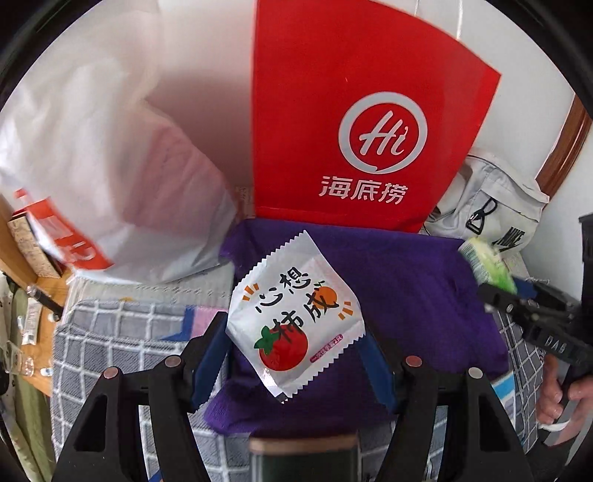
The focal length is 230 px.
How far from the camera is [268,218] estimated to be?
0.254 m

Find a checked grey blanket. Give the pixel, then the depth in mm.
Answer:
(122, 333), 188 mm

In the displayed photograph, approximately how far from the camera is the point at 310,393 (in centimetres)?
18.5

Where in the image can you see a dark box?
(304, 460)

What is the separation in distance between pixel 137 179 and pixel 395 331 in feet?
0.902

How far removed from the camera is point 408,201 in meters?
0.232

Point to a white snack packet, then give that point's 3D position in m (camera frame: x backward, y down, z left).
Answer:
[292,315], at (-0.095, 0.025, 0.000)

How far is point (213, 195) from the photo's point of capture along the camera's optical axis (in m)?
0.203

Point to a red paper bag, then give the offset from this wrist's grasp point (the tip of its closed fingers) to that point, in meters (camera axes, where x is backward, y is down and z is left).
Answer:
(355, 111), offset (-0.017, -0.150, -0.050)

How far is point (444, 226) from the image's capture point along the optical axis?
0.290 m

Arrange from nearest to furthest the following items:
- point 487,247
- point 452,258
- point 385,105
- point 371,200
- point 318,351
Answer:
point 318,351 → point 385,105 → point 487,247 → point 371,200 → point 452,258

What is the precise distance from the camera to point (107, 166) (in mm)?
86

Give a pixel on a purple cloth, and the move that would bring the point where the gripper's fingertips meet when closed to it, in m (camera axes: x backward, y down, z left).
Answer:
[407, 289], offset (-0.128, 0.005, -0.144)

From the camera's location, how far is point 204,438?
0.487ft

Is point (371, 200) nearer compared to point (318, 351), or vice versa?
point (318, 351)

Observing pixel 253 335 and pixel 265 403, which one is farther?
pixel 265 403

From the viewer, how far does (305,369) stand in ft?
0.282

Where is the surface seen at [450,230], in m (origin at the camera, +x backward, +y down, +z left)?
(-0.284, -0.041, -0.238)

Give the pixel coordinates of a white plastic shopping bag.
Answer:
(96, 167)

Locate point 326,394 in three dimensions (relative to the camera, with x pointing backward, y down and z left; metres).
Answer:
(-0.185, 0.128, -0.031)

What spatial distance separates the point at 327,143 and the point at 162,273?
197mm

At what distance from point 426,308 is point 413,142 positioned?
0.641ft

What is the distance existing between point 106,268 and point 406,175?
0.975ft
